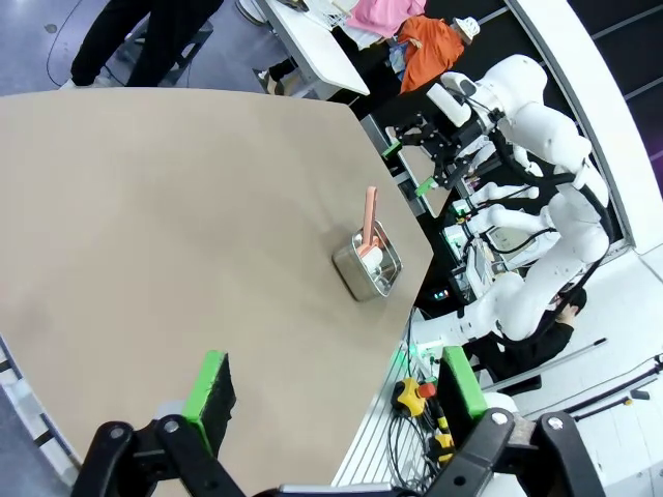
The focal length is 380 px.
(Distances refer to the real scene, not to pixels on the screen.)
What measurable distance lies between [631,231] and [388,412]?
4669 mm

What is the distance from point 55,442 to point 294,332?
348 mm

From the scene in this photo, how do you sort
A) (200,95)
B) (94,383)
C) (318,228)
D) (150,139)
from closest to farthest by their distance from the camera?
1. (94,383)
2. (150,139)
3. (200,95)
4. (318,228)

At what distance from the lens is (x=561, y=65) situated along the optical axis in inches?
136.80

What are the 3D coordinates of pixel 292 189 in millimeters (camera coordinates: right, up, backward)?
(-69, 117, -676)

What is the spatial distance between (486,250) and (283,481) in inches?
117.42

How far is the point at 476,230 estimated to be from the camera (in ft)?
7.341

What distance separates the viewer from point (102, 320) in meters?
0.298

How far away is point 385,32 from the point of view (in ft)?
8.157

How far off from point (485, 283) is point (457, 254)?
48.1cm

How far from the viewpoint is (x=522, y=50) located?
150.02 inches

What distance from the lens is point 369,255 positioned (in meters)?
0.730

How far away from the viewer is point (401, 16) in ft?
7.752

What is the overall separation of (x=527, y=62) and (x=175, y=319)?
695 millimetres

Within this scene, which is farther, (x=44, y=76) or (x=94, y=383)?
(x=44, y=76)

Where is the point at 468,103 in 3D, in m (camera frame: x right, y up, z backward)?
(0.226, 0.248, -0.553)

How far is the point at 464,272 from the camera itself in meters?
2.207

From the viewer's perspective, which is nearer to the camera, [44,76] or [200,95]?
[200,95]

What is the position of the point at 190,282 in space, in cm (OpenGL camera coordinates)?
(-15.9, -3.1, -40.4)

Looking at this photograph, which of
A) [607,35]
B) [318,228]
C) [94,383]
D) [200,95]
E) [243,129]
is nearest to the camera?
[94,383]

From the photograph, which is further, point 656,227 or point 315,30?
point 656,227

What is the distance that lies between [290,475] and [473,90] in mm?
627

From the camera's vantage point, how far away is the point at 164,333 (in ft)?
1.147
